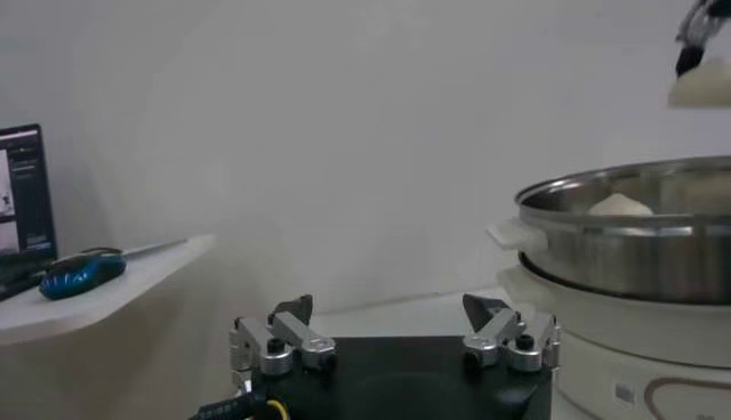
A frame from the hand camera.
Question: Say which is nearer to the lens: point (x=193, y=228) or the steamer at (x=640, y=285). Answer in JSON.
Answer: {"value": "steamer at (x=640, y=285)"}

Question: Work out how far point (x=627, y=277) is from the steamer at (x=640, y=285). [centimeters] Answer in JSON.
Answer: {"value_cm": 1.0}

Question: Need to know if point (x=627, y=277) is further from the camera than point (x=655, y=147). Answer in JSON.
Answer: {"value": false}

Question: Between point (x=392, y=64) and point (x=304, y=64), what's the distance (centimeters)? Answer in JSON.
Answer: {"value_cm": 16.1}

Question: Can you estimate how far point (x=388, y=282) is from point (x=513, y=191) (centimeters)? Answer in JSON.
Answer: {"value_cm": 29.6}

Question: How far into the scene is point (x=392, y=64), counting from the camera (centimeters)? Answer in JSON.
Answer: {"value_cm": 68.0}

